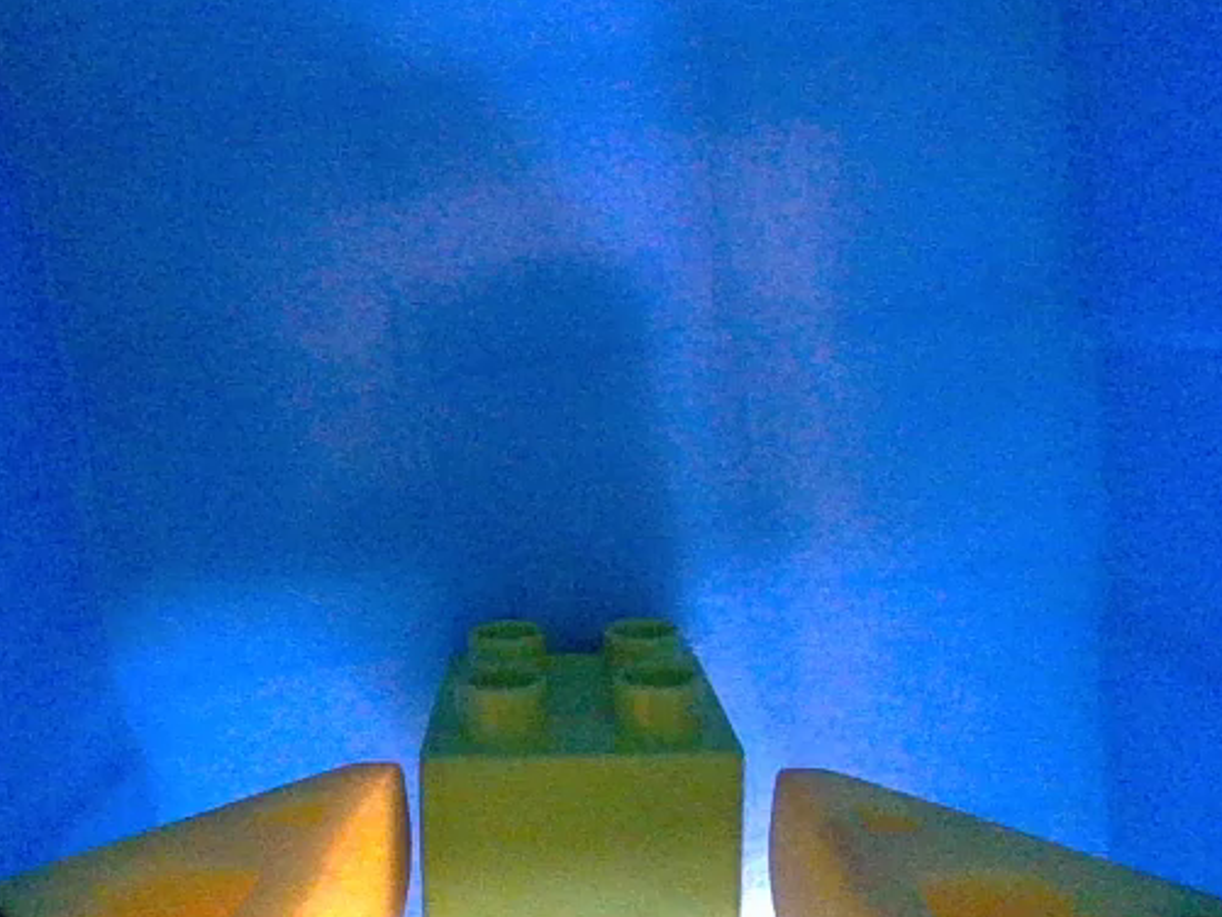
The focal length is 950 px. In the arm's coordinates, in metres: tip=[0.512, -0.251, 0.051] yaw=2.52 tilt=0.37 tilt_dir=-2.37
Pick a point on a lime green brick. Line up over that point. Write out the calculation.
Lime green brick: at (576, 727)
Where the gripper would land: (588, 818)
Offset right in the picture ≈ 0.000 m
Offset up in the picture ≈ 0.007 m
Picture right, in the arm's axes = (cos(yaw), sin(yaw)) = (cos(2.52), sin(2.52)) = (-0.813, 0.582)
Picture up, in the arm's axes = (-sin(yaw), cos(yaw)) = (-0.582, -0.813)
Move = offset right * picture right + offset up * picture up = 0.000 * (-0.813, 0.582) + 0.007 * (-0.582, -0.813) = (-0.004, -0.006) m
Target = tip + move = (0.512, -0.251) + (-0.004, -0.006) = (0.508, -0.257) m
Length of the move = sqrt((-0.004)^2 + (-0.006)^2) = 0.007 m
Already lined up (within 0.02 m)? 0.007 < 0.02, so yes
